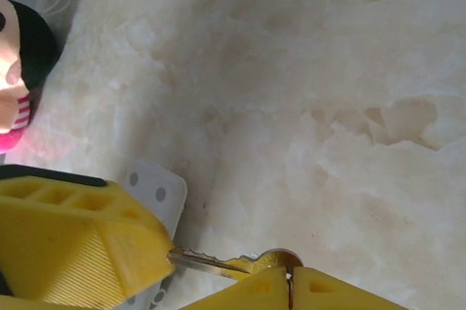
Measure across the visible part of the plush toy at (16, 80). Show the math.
Real span ≈ 16.0 cm
Edge pixels: (16, 3), (16, 142)
Span in pixels = 142 - 3 = 139 px
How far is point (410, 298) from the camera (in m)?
0.195
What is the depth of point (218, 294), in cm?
7.6
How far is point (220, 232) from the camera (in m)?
0.273
